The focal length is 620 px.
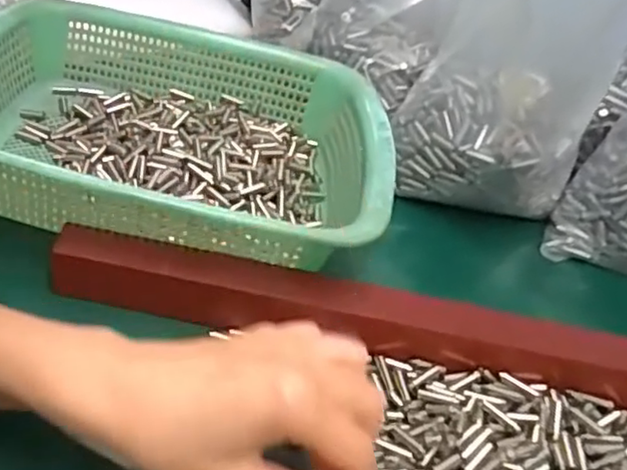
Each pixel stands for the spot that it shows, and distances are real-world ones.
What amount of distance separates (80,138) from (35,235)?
0.080 metres

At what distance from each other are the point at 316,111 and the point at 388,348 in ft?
0.700

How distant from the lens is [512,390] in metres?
0.392

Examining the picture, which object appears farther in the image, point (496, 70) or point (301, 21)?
point (301, 21)

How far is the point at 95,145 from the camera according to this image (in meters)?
0.437

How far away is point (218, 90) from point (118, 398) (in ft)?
1.102

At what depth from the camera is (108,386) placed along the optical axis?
234 millimetres

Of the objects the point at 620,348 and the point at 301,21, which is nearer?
the point at 620,348

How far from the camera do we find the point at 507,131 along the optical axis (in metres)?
0.468

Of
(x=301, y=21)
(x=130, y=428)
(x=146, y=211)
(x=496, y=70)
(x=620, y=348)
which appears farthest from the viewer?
(x=301, y=21)

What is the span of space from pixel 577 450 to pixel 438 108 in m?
0.237

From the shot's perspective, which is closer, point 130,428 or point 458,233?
point 130,428

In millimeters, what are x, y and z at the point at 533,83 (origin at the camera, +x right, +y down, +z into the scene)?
(161, -117, 512)

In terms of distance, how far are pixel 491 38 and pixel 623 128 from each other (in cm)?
11.2

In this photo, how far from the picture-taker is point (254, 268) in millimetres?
370

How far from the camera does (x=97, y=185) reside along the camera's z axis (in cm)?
31.9

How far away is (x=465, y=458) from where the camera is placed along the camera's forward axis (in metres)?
0.347

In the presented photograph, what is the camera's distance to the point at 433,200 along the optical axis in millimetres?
511

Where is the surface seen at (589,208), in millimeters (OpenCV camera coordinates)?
(193, -22, 507)

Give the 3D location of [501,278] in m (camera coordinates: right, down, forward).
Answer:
(0.143, 0.032, 0.546)

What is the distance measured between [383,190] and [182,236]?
0.409 feet

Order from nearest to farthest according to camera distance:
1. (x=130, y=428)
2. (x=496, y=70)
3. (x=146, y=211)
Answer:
(x=130, y=428), (x=146, y=211), (x=496, y=70)

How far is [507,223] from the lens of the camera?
532 millimetres
